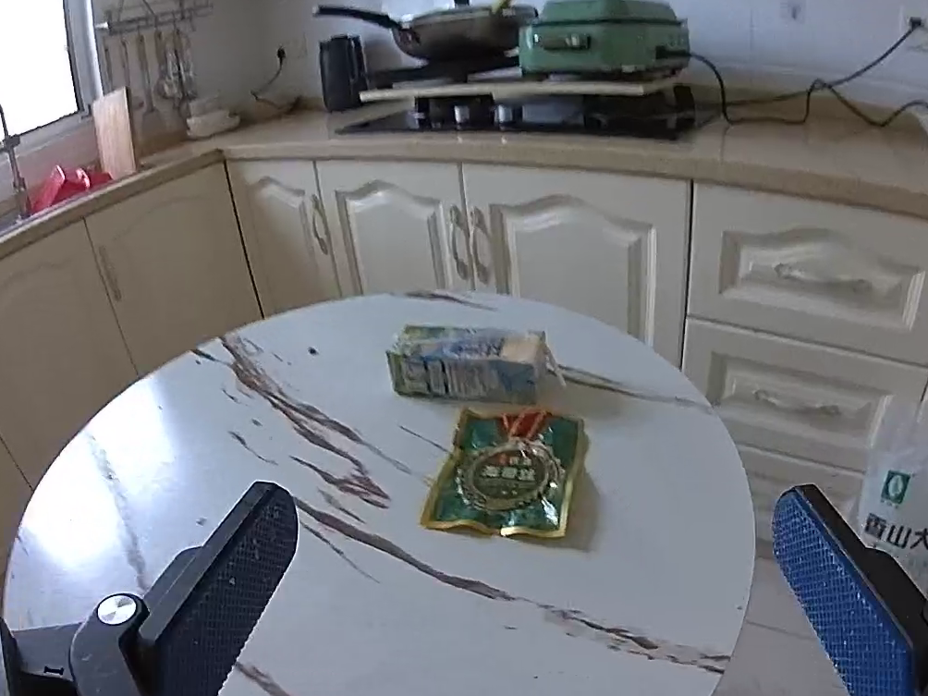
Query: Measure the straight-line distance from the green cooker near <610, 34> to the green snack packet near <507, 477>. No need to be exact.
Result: 76 cm
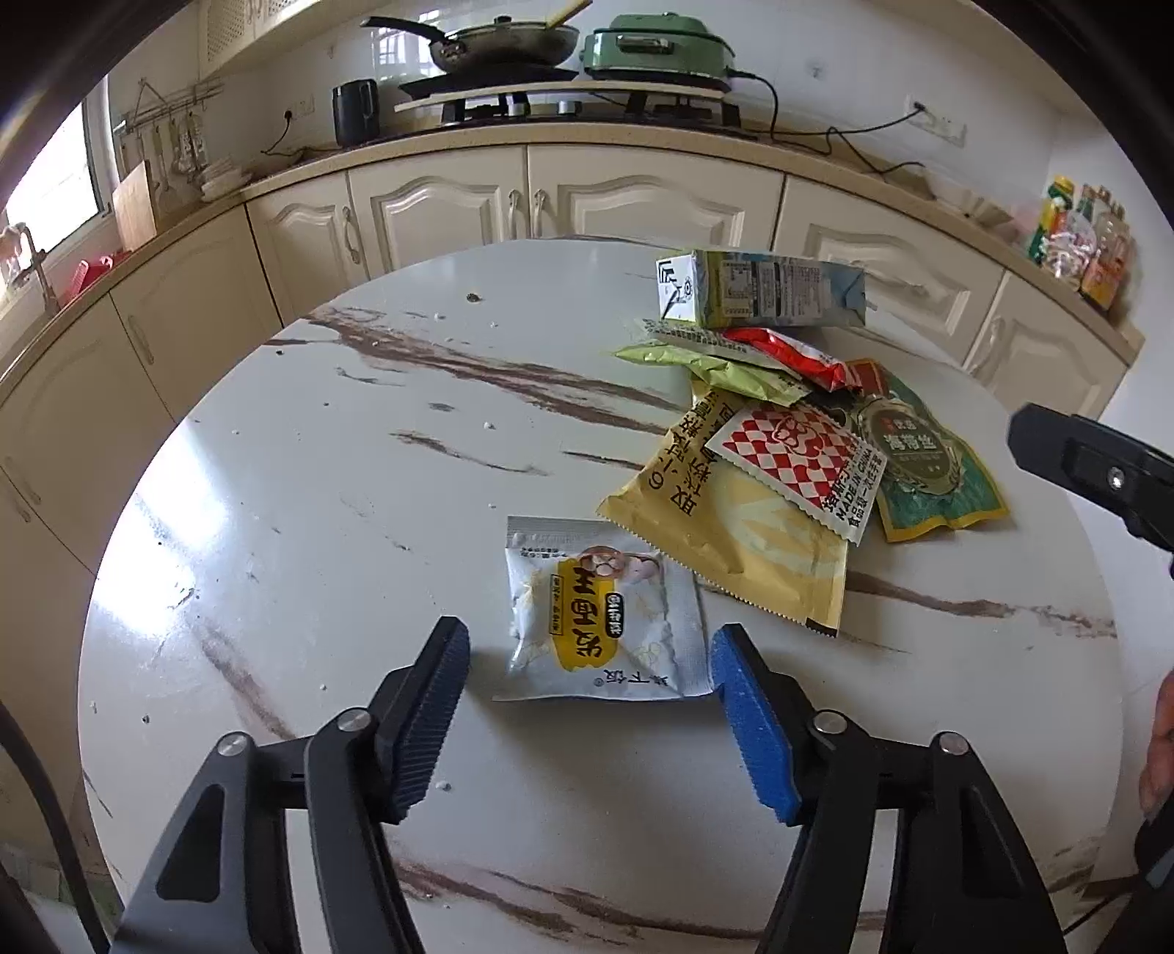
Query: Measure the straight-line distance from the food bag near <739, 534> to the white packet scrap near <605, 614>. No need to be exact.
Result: 5 cm
